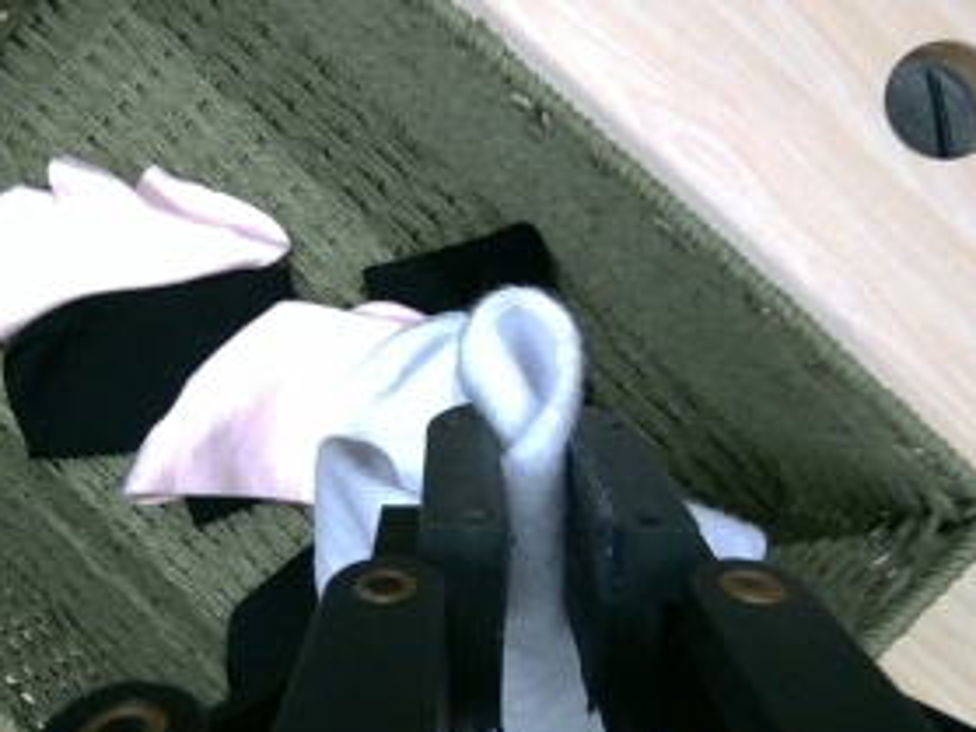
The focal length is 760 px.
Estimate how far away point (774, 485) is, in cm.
30.7
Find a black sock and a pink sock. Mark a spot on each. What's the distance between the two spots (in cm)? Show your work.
Black sock: pixel (113, 373), depth ≈ 30.6 cm
Pink sock: pixel (75, 236), depth ≈ 30.1 cm
Offset in the image plane ≈ 5.6 cm
Depth offset = 30.6 - 30.1 = 0.5 cm
Total distance = √(offset in the image plane² + depth offset²) = √(5.6² + 0.5²) = 5.6 cm
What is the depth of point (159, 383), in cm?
30.4
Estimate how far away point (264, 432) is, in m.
0.29
